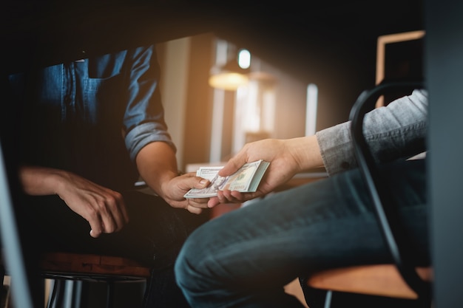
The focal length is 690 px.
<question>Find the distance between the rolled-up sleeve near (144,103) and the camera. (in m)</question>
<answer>1.62 m</answer>
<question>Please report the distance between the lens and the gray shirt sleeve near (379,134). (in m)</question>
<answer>1.14 m</answer>
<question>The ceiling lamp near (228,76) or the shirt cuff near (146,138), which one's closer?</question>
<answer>The shirt cuff</answer>
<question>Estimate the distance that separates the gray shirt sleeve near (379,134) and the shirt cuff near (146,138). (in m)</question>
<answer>0.62 m</answer>
